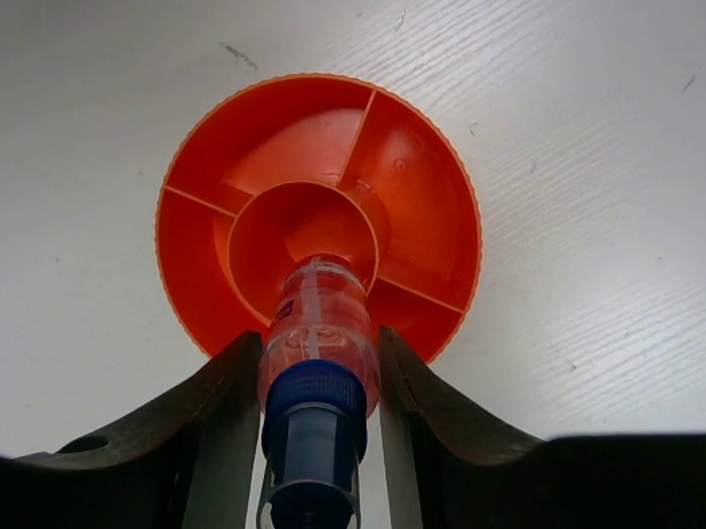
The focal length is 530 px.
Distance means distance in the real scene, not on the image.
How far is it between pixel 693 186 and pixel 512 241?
0.10 m

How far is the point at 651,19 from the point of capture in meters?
0.29

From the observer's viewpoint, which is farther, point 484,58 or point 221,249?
point 484,58

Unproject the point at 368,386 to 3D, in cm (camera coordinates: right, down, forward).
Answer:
(0.4, 3.0, 12.9)

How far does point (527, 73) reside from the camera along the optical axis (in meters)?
0.30

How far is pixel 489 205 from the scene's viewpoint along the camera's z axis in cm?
31.9

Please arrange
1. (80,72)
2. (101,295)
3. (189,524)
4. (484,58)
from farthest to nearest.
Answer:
(101,295)
(80,72)
(484,58)
(189,524)

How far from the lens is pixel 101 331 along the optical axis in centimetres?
35.9

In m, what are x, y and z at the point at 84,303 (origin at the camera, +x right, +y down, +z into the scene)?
(-0.183, 0.027, 0.356)

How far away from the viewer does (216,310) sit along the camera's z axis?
0.849ft

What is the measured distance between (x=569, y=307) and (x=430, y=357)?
13.1 centimetres

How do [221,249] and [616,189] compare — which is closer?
[221,249]

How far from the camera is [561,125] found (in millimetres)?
307

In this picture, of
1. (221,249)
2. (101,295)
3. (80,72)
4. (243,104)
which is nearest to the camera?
(243,104)

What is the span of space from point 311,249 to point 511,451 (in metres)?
0.18

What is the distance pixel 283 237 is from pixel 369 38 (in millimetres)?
144

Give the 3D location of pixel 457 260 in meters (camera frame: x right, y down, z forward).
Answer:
(0.048, -0.002, 0.248)

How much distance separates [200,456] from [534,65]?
294 mm

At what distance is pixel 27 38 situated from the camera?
12.91 inches

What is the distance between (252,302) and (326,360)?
0.378 feet

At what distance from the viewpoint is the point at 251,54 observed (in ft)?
1.04

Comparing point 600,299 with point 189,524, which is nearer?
point 189,524

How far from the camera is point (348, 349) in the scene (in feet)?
0.43
